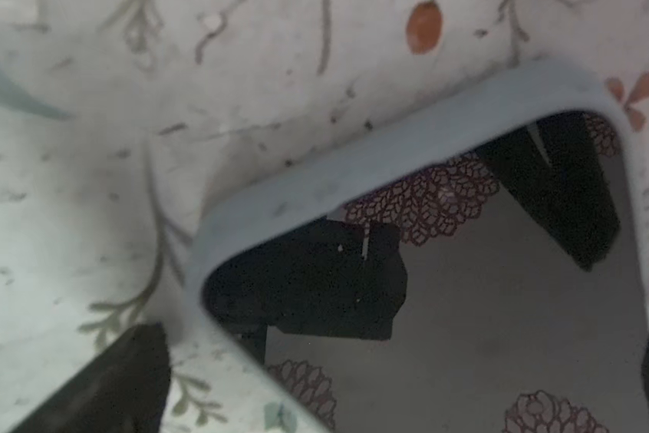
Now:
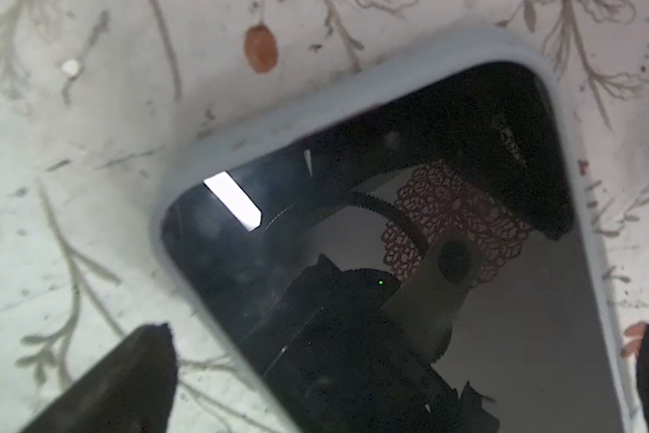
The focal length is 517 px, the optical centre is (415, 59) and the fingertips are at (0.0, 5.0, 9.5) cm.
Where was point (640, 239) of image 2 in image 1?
out of view
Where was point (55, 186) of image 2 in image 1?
[163, 151]
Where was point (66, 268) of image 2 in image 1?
[154, 237]
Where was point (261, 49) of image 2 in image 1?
[425, 28]
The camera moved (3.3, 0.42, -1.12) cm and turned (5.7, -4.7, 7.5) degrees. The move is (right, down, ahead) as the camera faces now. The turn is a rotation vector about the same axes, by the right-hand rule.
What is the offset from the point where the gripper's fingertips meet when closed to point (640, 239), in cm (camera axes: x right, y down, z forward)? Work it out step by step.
In image 1: out of view, so can't triangulate
Estimated depth ≈ 12.1 cm
Right of the camera ≈ 5.3 cm
Down from the camera ≈ 4.0 cm
Offset = (right, down, depth) - fingertips = (5.3, 4.0, 12.1) - (0.0, 5.0, 9.5) = (5.3, -1.0, 2.6) cm
Is that point where the fingertips would close? no
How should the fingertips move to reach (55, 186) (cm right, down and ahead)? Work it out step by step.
In image 1: (163, 151)
Lens distortion: small
Corrected for the turn = (163, 151) rotated by (-5.7, 4.7, -7.5) degrees = (225, 230)
Shift in x = 225 - 55 = 170 px
Pixels from centre = 225 - 415 = -190 px
Depth = (focal length · move right - pixels from centre · move ahead) / shift = (517 · 3.3 - (-190) · (-1.12)) / 170 = (1706.1 - 212.8) / 170 = 1493.3 / 170 = 8.8 cm
Right of the camera ≈ -6.1 cm
Down from the camera ≈ 2.0 cm
Offset = (right, down, depth) - fingertips = (-6.1, 2.0, 8.8) - (0.0, 5.0, 9.5) = (-6.1, -3.0, -0.7) cm
Is that point where the fingertips would close? no
